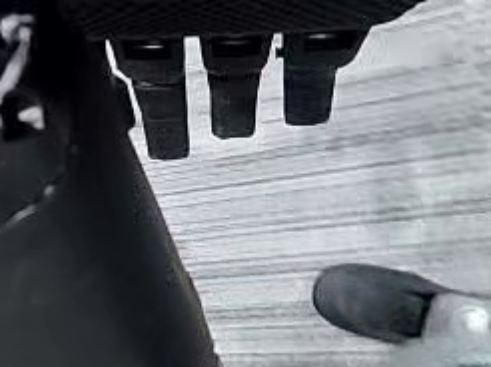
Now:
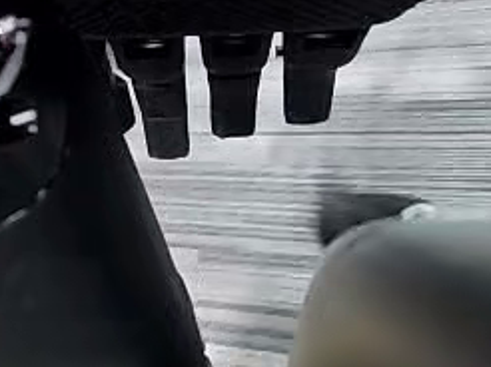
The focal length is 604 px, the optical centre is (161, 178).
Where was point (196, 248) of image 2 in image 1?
hidden
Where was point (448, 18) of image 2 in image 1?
hidden
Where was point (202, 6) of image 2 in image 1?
on the gripper
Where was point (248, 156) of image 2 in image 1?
hidden
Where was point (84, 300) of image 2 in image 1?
on the gripper
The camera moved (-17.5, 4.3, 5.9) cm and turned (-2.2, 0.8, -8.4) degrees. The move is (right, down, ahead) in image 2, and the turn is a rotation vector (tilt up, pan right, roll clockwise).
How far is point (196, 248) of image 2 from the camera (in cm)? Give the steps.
In image 1: hidden, so can't triangulate
Estimated depth ≈ 63.0 cm
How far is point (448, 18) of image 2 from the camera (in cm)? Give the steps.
In image 1: hidden, so can't triangulate
Estimated depth ≈ 57.4 cm
